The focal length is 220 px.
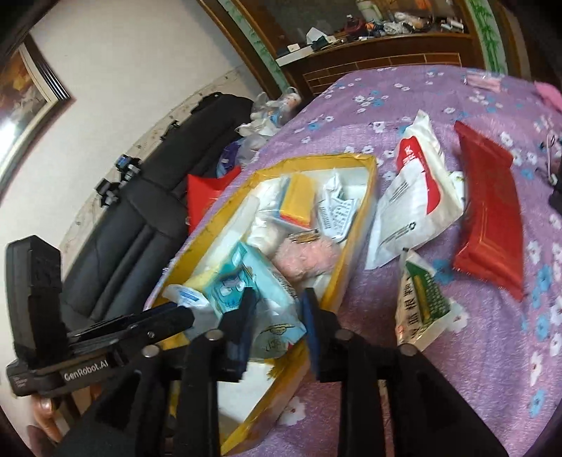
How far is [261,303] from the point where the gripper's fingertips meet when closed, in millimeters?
16

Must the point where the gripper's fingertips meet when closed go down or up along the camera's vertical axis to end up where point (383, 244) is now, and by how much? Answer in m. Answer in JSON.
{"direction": "up", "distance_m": 0.031}

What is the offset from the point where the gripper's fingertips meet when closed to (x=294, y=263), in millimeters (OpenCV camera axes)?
(10, -18, 23)

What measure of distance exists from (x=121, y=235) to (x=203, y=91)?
42.81 inches

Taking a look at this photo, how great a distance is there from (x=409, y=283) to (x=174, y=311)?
6.47 inches

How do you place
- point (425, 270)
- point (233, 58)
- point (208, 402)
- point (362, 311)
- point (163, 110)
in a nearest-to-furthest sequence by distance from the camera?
point (208, 402) → point (425, 270) → point (362, 311) → point (163, 110) → point (233, 58)

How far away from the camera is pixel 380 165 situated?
233 mm

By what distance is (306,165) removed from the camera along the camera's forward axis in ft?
0.81

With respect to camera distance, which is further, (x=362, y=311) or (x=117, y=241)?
(x=117, y=241)

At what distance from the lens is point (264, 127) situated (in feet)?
3.18

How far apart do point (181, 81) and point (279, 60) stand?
651 mm

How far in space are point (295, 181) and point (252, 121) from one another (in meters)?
1.10

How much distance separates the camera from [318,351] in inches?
2.86

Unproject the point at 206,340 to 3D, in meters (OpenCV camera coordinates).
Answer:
(-0.028, 0.039, 0.072)

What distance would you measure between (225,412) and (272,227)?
17.3 cm

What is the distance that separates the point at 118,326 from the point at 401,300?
231 millimetres

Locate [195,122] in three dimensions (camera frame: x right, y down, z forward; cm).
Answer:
(-48.7, -66.8, 106.1)

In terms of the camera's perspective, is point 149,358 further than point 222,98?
No

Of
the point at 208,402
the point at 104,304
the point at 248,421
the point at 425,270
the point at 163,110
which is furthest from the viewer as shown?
the point at 163,110

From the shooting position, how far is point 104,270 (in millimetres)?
765

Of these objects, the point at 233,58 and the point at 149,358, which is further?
the point at 233,58

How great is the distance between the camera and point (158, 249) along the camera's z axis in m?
0.91

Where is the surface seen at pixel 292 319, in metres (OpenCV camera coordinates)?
(0.007, 0.041, 0.104)

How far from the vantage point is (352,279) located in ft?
0.56

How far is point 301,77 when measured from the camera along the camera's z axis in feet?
3.57

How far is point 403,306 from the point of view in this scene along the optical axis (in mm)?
121

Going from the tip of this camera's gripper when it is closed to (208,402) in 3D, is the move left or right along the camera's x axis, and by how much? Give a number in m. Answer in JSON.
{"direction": "left", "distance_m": 0.021}
